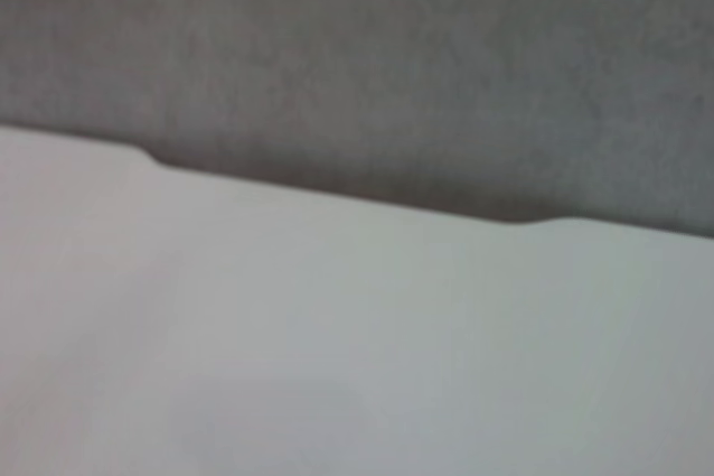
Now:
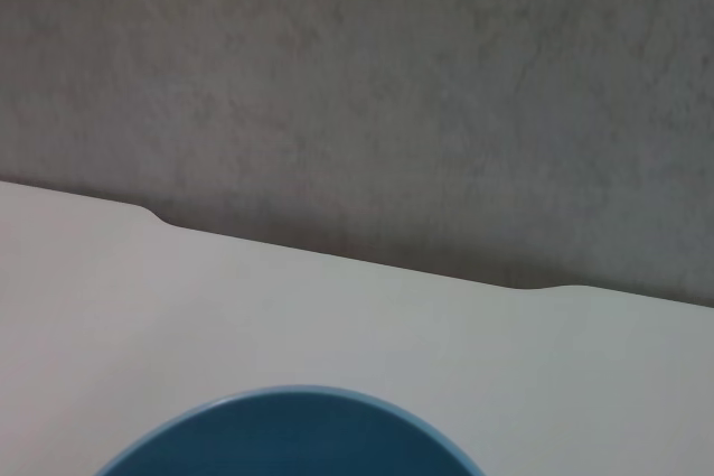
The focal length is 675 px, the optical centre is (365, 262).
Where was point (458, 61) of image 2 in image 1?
out of view
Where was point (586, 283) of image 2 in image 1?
[581, 216]
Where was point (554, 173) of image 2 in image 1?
[545, 104]
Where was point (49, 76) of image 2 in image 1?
[32, 16]
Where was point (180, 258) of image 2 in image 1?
[173, 200]
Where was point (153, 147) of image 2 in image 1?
[141, 86]
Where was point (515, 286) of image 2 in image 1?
[509, 220]
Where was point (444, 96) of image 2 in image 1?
[430, 27]
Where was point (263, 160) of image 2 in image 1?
[251, 97]
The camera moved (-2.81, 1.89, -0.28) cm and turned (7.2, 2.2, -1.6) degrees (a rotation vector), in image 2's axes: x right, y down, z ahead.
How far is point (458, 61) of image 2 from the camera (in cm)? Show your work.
Match in image 1: out of view, so can't triangulate
Estimated depth ~ 49.0 cm
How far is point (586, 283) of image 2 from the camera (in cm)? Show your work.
Match in image 1: (581, 216)
Lens distortion: small
Corrected for the turn = (581, 216) rotated by (-7.2, -2.2, 1.6) degrees = (553, 307)
Parallax in x = 553 - 586 = -33 px
Pixels from centre = 553 - 365 = 188 px
Depth = (focal length * move right - pixels from centre * move ahead) / parallax = (675 * (-2.81) - 188 * (-0.28)) / (-33) = (-1896.75 - (-52.64)) / (-33) = -1844.11 / (-33) = 55.9 cm
